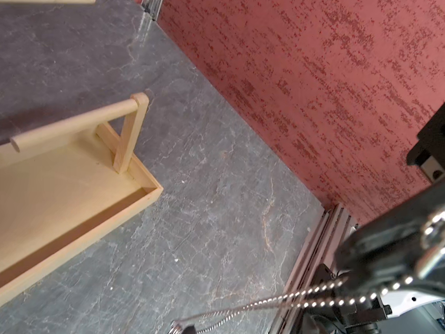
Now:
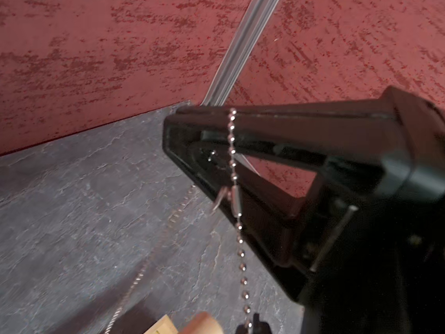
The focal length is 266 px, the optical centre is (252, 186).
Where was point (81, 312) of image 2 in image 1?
[33, 110]
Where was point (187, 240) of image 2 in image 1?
[124, 89]
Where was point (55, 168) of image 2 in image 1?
[2, 16]
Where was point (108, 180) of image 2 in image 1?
[51, 35]
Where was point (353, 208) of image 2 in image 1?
moved
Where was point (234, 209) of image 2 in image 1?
moved
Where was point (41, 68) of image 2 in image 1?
out of view
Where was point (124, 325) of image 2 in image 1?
hidden
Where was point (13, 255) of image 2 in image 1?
out of view
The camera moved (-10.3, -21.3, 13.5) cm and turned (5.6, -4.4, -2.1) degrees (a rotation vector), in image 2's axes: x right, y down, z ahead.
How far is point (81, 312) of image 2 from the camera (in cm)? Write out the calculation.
Same point in image 1: (33, 110)
Lens distortion: small, but non-square pixels can throw off triangulation
Depth: about 30.2 cm
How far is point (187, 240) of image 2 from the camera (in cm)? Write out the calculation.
Same point in image 1: (124, 89)
Lens distortion: small, but non-square pixels can throw off triangulation
Depth: about 41.8 cm
